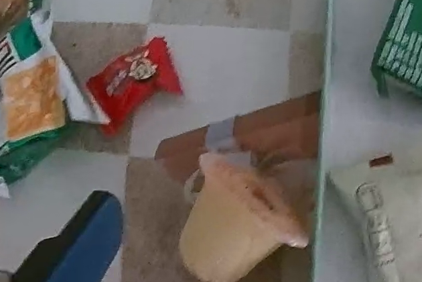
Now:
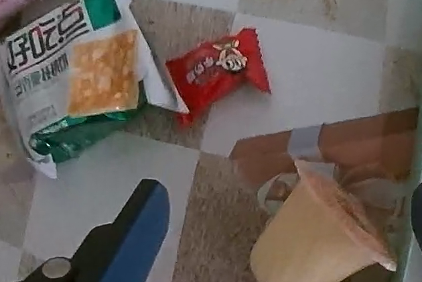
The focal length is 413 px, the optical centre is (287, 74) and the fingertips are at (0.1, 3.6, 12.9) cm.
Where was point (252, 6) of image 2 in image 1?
[161, 15]
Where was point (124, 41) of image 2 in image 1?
[47, 66]
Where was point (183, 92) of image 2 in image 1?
[105, 104]
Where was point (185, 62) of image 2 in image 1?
[104, 77]
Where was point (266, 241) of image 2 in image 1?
[189, 231]
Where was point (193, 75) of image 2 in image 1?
[111, 88]
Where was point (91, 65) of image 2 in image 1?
[22, 93]
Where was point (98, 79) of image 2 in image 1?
[30, 104]
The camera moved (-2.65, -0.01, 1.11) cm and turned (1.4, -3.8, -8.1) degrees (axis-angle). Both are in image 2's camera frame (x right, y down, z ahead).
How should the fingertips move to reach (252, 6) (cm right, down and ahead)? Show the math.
Same point in image 1: (161, 15)
Lens distortion: small
Corrected for the turn = (161, 15) rotated by (-1.4, 3.8, 8.1) degrees = (199, 11)
Disparity in x = 199 − 252 = -53 px
Pixels from centre = 199 − 287 = -88 px
Depth = (focal length × move right − pixels from centre × move ahead) ÷ disparity = (413 × (-2.65) − (-88) × 1.11) ÷ (-53) = (-1094.45 − (-97.68)) ÷ (-53) = -996.77 ÷ (-53) = 18.8 cm
Right of the camera = (x − centre x) × depth ÷ focal length = (252 − 287) × 18.8 ÷ 413 = -1.6 cm
Down from the camera = (y − centre y) × depth ÷ focal length = (6 − 74) × 18.8 ÷ 413 = -3.1 cm
From the fingertips = (right, down, depth) − fingertips = (-1.6, -3.1, 18.8) − (0.1, 3.6, 12.9) = (-1.7, -6.7, 5.9) cm
Between the fingers? no
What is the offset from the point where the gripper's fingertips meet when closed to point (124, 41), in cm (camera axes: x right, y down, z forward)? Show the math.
Same point in image 1: (47, 66)
Lens distortion: too large to triangulate
Depth by eye ≈ 14.1 cm
Right of the camera ≈ -5.9 cm
Down from the camera ≈ -1.2 cm
From the fingertips = (right, down, depth) − fingertips = (-5.9, -1.2, 14.1) − (0.1, 3.6, 12.9) = (-6.0, -4.8, 1.2) cm
Between the fingers? no
